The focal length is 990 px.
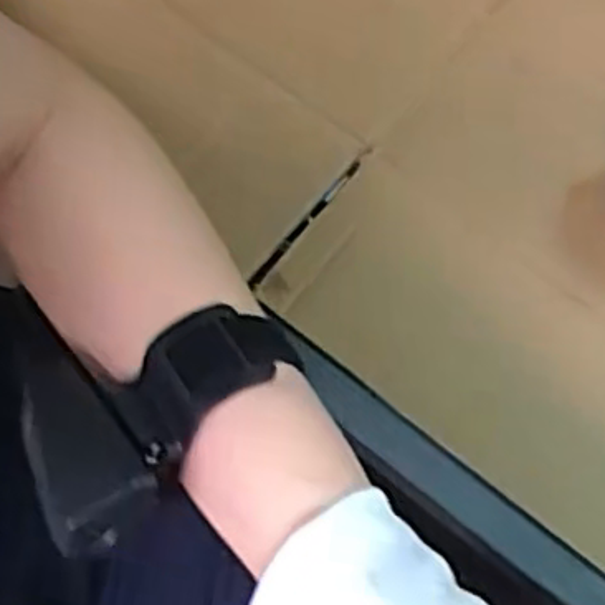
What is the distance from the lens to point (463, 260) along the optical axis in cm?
74.3

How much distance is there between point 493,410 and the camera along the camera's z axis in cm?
72.9

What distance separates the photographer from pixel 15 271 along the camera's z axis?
390 mm

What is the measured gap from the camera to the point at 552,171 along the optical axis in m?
0.73

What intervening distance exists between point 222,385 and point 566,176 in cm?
47.2

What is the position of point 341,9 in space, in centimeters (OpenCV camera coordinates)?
(3.2, -23.8, 80.0)

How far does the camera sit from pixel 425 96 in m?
0.76

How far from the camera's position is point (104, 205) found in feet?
1.23

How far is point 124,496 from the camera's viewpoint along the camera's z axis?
0.31m

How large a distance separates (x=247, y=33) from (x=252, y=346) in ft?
1.66

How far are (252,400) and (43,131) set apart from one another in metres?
0.13

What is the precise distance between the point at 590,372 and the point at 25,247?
1.505 feet

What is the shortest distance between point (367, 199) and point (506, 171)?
10.8 cm

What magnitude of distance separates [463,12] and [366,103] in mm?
116

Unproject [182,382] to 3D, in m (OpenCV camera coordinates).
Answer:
(-0.040, 0.027, 0.337)

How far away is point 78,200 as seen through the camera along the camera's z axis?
1.226ft

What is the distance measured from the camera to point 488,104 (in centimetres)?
76.0

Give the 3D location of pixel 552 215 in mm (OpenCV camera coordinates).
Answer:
(188, -65, 731)
